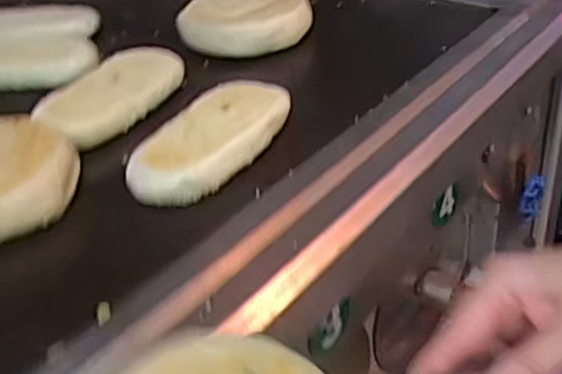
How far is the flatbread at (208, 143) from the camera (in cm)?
50.0
